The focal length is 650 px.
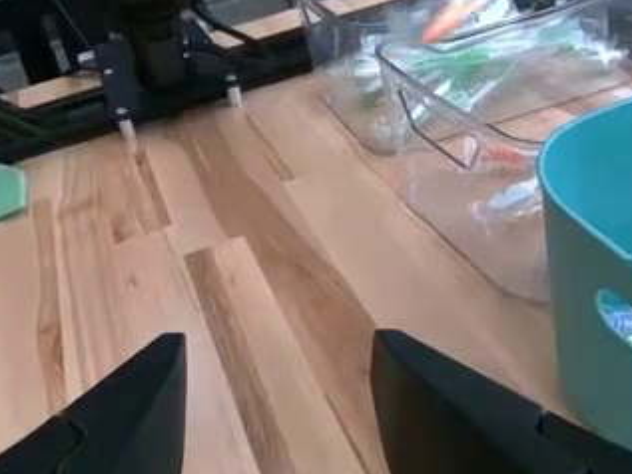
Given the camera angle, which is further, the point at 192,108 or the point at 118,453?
the point at 192,108

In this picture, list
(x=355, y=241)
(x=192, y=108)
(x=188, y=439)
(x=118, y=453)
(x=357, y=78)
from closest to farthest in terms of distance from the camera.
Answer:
1. (x=118, y=453)
2. (x=188, y=439)
3. (x=355, y=241)
4. (x=357, y=78)
5. (x=192, y=108)

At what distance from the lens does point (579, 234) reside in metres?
0.23

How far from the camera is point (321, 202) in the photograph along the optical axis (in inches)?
18.25

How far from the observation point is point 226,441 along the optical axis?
312 mm

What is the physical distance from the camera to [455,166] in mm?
470

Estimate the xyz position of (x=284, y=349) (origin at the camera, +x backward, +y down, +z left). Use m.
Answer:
(-0.356, 0.062, 0.018)

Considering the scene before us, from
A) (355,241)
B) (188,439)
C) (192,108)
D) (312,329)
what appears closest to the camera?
(188,439)

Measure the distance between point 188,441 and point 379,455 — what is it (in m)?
0.09

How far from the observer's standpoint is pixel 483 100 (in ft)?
1.78

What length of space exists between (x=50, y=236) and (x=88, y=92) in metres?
0.22

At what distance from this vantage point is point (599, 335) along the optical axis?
0.828ft

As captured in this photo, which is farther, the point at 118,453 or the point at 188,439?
the point at 188,439

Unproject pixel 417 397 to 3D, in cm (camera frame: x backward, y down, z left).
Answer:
(-8.7, 2.1, -1.3)

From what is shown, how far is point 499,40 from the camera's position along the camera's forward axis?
509mm

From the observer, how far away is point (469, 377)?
89mm

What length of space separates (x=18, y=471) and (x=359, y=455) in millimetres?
259

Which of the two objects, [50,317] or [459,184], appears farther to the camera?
[459,184]

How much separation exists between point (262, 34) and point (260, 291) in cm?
41.2

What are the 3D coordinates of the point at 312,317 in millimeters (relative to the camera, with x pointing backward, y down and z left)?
(-373, 46, 3)

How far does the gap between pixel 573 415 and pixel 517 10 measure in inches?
16.26

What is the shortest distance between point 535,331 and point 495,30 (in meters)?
0.25

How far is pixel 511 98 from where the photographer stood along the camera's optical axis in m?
0.54
